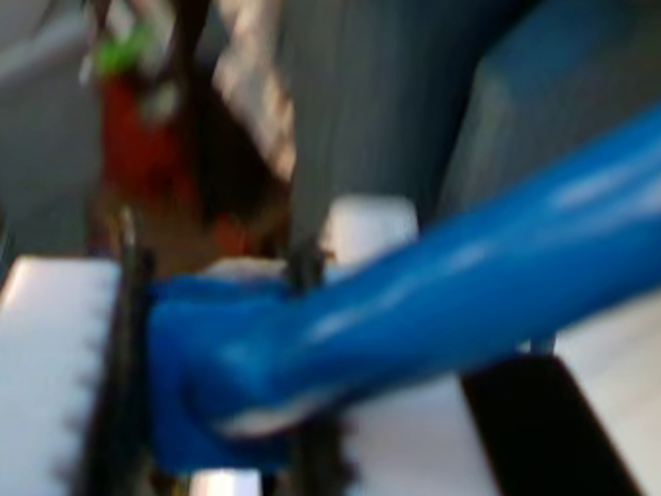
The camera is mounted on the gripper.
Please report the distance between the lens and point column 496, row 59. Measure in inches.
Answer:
The camera is 41 in from point column 496, row 59.
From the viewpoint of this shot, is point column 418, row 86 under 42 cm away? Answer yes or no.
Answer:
No
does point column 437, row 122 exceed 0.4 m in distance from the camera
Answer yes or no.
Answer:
Yes
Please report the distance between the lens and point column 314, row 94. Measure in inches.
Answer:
It's roughly 40 in from the lens.
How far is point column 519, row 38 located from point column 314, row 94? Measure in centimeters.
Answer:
They're about 18 cm apart.
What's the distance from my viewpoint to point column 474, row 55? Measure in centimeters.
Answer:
About 103 cm from the camera.
